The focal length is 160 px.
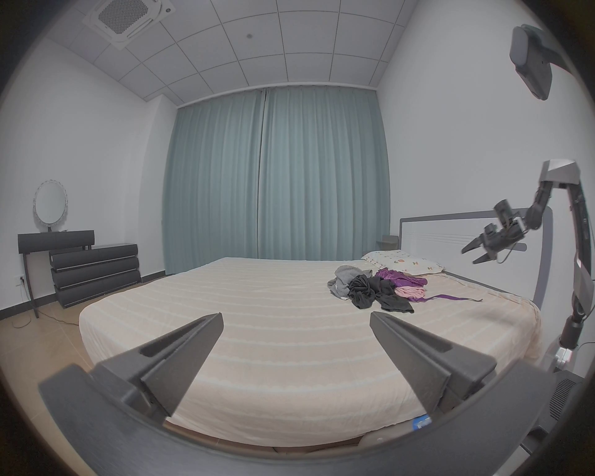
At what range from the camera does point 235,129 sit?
1.93m

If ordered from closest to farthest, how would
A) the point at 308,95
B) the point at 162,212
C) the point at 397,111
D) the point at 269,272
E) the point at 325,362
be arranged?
the point at 325,362
the point at 269,272
the point at 397,111
the point at 308,95
the point at 162,212

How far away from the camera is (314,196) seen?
1934 millimetres

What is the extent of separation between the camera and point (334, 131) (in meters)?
1.87

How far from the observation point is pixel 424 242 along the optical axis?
119.2 cm

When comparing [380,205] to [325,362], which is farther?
[380,205]

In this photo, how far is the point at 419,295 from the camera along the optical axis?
0.62 meters

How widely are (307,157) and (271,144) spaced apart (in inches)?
20.52

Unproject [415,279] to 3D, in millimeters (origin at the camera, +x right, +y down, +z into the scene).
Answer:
(616, 218, 702)

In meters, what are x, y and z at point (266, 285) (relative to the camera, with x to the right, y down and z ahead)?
(-0.170, 0.272, 0.879)

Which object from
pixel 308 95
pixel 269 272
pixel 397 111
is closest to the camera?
pixel 269 272

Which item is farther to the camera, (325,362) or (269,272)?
(269,272)

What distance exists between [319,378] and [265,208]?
1.87 metres

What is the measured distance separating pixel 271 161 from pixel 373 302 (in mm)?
1922

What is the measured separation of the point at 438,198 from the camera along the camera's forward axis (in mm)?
1023

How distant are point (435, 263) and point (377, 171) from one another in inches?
54.44

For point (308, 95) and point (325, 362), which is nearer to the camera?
point (325, 362)

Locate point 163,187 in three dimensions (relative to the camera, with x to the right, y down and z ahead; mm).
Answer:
(-2128, -805, 2043)

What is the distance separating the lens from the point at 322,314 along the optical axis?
0.58 metres

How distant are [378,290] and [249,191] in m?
1.83

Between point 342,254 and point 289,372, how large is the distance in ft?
5.78

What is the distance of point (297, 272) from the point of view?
1.18 m

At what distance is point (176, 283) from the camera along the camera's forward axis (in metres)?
0.80
